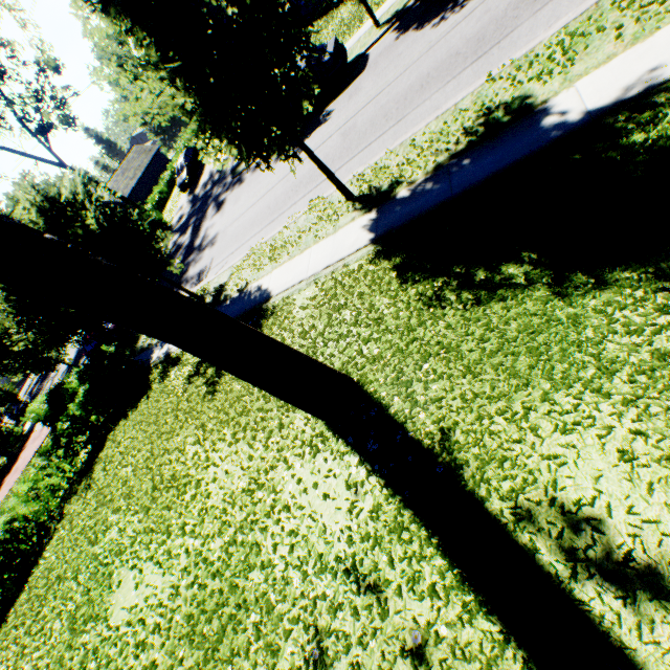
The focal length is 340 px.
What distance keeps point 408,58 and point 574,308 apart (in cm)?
1136

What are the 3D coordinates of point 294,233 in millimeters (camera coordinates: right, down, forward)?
(-1276, -3199, 10609)

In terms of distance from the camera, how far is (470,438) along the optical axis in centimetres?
377

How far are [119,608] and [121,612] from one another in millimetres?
170

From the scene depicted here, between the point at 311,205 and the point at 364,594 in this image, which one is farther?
the point at 311,205

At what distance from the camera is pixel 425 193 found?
277 inches

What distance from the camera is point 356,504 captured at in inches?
168

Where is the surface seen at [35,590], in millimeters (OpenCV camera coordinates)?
(-8561, 7306, 9562)

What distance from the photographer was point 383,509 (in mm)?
3969

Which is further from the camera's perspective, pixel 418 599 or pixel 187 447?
pixel 187 447

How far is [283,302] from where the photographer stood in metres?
9.20

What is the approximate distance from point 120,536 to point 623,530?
379 inches

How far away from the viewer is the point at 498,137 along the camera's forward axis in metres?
6.29

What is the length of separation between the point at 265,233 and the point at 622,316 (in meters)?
11.5

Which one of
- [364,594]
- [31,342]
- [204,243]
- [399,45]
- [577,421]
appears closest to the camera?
[577,421]

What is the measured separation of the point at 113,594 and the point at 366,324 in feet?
24.8

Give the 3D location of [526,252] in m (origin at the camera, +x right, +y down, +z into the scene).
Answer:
(2.64, -1.13, 4.62)

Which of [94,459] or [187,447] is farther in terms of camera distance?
[94,459]

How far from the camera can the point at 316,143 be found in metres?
13.3

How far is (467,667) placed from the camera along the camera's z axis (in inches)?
106

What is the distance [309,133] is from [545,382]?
584 inches

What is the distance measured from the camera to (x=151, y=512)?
24.8 ft

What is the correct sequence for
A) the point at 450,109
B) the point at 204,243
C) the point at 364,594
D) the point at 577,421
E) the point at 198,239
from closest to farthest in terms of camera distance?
1. the point at 577,421
2. the point at 364,594
3. the point at 450,109
4. the point at 204,243
5. the point at 198,239
